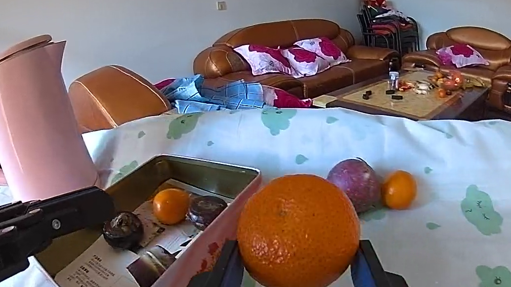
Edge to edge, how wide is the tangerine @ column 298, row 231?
1.8 inches
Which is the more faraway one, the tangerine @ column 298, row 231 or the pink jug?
the pink jug
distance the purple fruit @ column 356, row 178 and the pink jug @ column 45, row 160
14.3 inches
